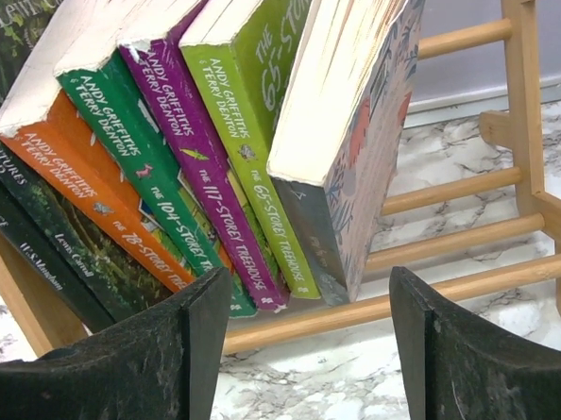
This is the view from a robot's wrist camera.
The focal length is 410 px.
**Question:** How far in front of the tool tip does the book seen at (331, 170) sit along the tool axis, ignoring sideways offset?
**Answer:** 3.3 centimeters

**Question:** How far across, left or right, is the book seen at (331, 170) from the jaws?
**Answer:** right 0.9 centimeters

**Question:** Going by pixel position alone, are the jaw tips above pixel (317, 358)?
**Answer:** yes

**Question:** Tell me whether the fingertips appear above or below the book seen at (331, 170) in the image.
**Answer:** below

